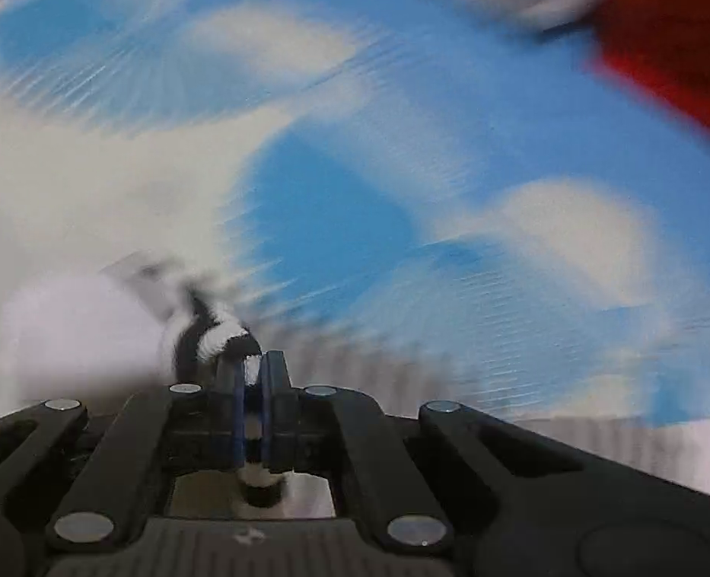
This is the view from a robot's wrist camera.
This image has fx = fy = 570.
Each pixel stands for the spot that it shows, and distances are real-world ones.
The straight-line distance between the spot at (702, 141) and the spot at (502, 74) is 12 inches.
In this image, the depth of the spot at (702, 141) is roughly 23 inches.
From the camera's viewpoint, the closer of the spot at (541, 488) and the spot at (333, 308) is the spot at (541, 488).
